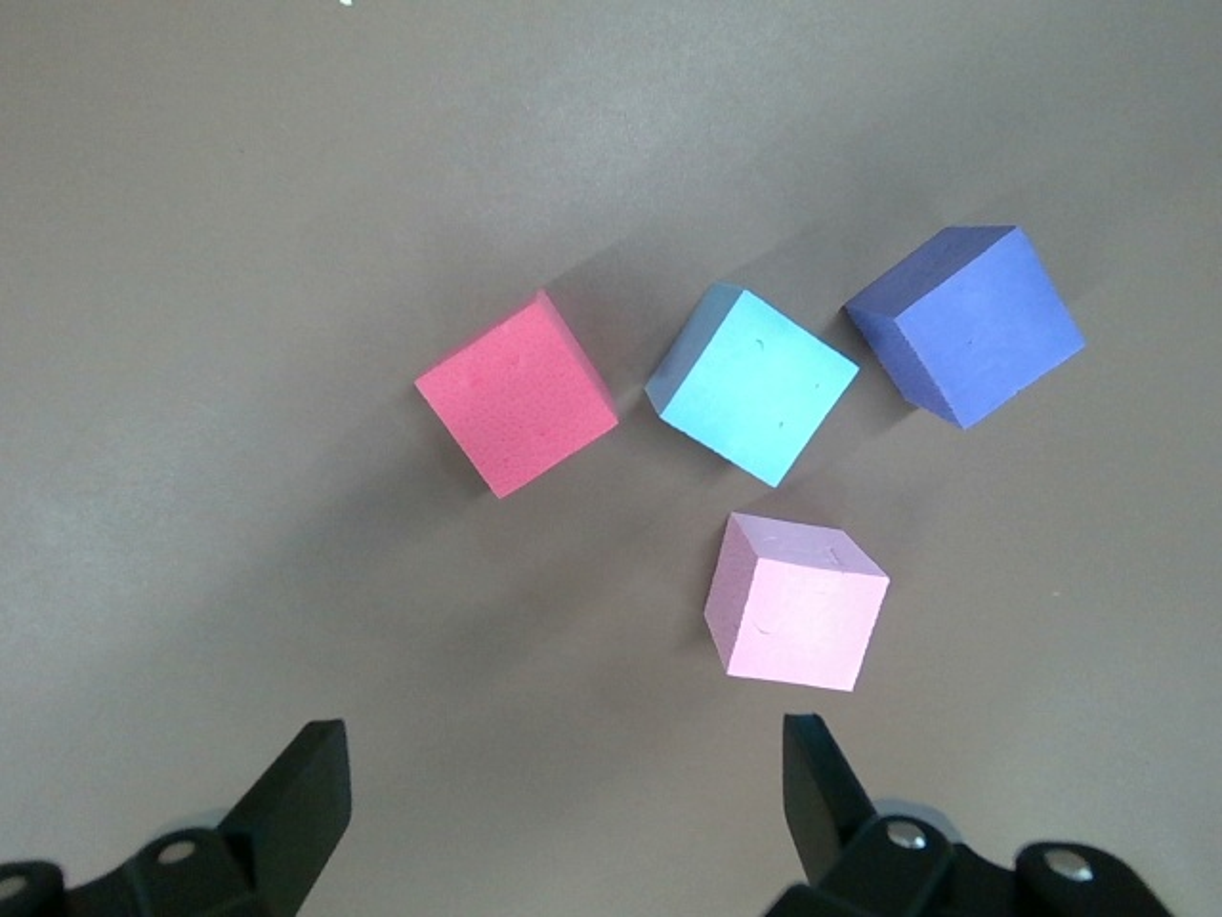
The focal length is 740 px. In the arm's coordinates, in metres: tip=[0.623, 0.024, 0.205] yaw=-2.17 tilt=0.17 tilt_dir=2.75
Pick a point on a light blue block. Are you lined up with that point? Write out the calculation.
Light blue block: pixel (749, 383)
Where the gripper would land: (573, 464)
Gap right in the picture ≈ 0.073 m
Gap up in the picture ≈ 0.050 m
Picture right, in the arm's axes = (cos(yaw), sin(yaw)) = (cos(-2.17), sin(-2.17)) = (-0.564, -0.826)
Picture up, in the arm's axes = (-sin(yaw), cos(yaw)) = (0.826, -0.564)
Move = gap right * picture right + gap up * picture up = 0.073 * (-0.564, -0.826) + 0.050 * (0.826, -0.564) = (0.000, -0.088) m
New position = tip + move = (0.623, 0.024) + (0.000, -0.088) = (0.623, -0.064) m
Length of the move = sqrt(0.000^2 + (-0.088)^2) = 0.088 m
Lined up (within 0.02 m)? 0.088 >= 0.02, so no
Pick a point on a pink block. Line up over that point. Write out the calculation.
Pink block: pixel (520, 396)
Where the gripper would land: (573, 464)
Gap right in the picture ≈ -0.020 m
Gap up in the picture ≈ 0.046 m
Picture right, in the arm's axes = (cos(yaw), sin(yaw)) = (cos(-2.17), sin(-2.17)) = (-0.564, -0.826)
Picture up, in the arm's axes = (-sin(yaw), cos(yaw)) = (0.826, -0.564)
Move = gap right * picture right + gap up * picture up = -0.020 * (-0.564, -0.826) + 0.046 * (0.826, -0.564) = (0.049, -0.009) m
New position = tip + move = (0.623, 0.024) + (0.049, -0.009) = (0.672, 0.015) m
Length of the move = sqrt(0.049^2 + (-0.009)^2) = 0.050 m
Already lined up (within 0.02 m)? 0.050 >= 0.02, so no
